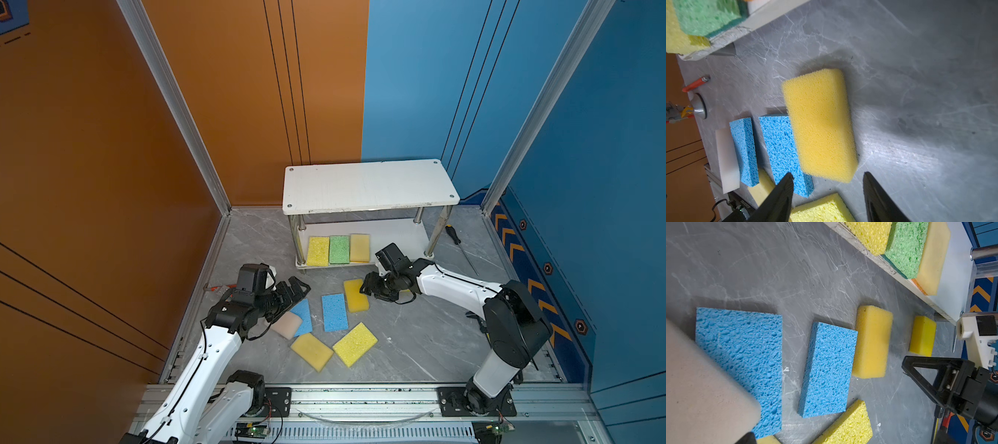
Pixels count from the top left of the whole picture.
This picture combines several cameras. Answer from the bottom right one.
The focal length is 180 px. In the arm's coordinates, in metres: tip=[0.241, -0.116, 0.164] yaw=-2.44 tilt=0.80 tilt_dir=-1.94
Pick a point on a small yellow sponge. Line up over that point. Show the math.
Small yellow sponge: pixel (923, 336)
Spot straight below the gripper: (761, 380)
Error right in the picture ≈ 0.357 m
Error up in the picture ≈ 0.018 m
Picture right, in the arm's axes = (cos(yaw), sin(yaw)) = (cos(-2.44), sin(-2.44)) = (-0.764, -0.645)
Picture up, in the arm's axes = (-sin(yaw), cos(yaw)) = (0.645, -0.764)
Move = error right × picture right + error up × picture up = 0.357 × (-0.764, -0.645) + 0.018 × (0.645, -0.764) = (-0.261, -0.244) m
Target = tip + move = (0.241, -0.116) + (-0.261, -0.244) = (-0.020, -0.360) m
Distance to move = √((-0.261)² + (-0.244)²) = 0.357 m
Lined up to begin with (within 0.02 m)? 0.357 ≥ 0.02, so no
